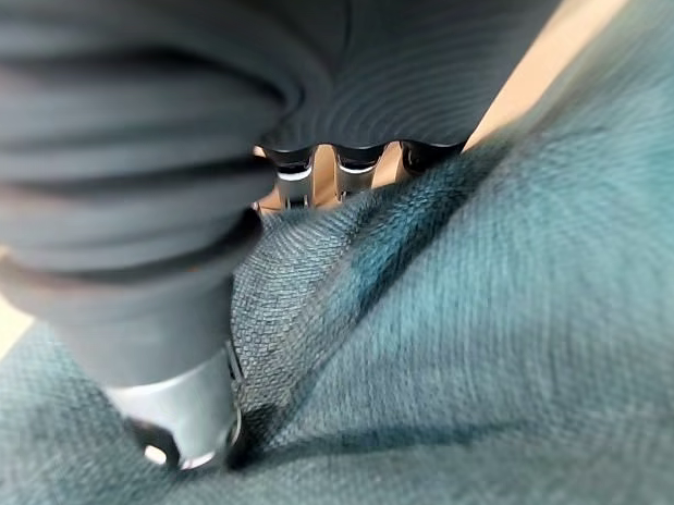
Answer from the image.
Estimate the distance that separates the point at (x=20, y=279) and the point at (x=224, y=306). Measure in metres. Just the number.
0.038
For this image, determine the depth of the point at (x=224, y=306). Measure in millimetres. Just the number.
76
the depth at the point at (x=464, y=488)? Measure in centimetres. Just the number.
6.6
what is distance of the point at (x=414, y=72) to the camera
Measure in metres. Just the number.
0.069
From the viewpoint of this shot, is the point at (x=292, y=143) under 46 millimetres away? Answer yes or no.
No.
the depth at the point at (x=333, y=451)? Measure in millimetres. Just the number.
93
